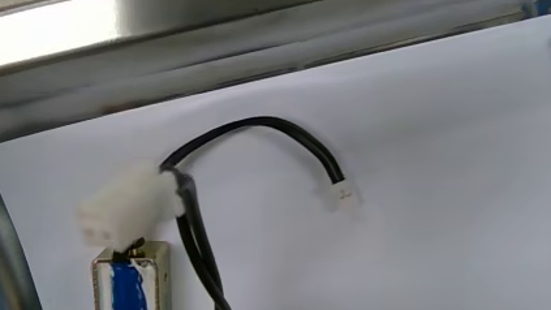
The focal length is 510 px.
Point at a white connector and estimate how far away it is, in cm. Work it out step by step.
Position in the image: (134, 205)
Edges: (111, 182), (148, 236)
Span in pixels = √((148 - 111)² + (236 - 182)²) = 65 px
Physical span ≈ 1.6 cm
Depth = focal length × physical span / span in pixels = 510 × 1.6 / 65 = 12.6 cm
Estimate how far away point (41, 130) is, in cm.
12.3
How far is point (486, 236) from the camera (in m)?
0.142
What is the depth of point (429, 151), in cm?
13.7
